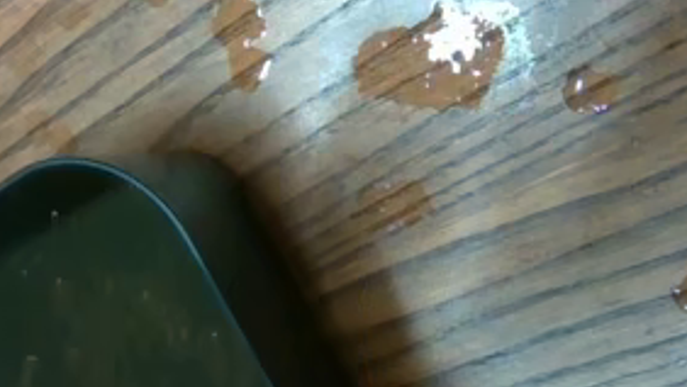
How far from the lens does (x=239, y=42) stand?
0.574 feet

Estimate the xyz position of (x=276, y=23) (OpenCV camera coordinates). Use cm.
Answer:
(-1.4, -3.7, 17.1)

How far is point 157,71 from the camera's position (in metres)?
0.182

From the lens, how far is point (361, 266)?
181 millimetres

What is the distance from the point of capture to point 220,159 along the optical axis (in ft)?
0.601

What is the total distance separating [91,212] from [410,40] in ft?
0.287

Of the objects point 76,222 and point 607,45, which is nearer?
point 607,45

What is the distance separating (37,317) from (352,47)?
10.9cm

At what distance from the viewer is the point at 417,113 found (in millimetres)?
168

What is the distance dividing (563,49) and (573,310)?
56mm

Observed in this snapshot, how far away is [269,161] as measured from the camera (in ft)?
0.591

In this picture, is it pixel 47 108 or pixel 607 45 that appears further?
pixel 47 108

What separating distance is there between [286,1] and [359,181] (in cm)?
4.2

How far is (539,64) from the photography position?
0.159 m

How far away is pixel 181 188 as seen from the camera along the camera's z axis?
155mm

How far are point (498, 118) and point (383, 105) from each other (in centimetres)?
2.4

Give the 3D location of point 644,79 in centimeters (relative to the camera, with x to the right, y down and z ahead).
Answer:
(5.9, -2.2, 15.4)

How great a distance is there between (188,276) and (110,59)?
0.054 metres

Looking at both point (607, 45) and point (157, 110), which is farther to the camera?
point (157, 110)

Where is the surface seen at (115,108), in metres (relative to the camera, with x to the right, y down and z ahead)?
(-0.054, -0.020, 0.187)

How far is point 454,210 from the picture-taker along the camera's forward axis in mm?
172
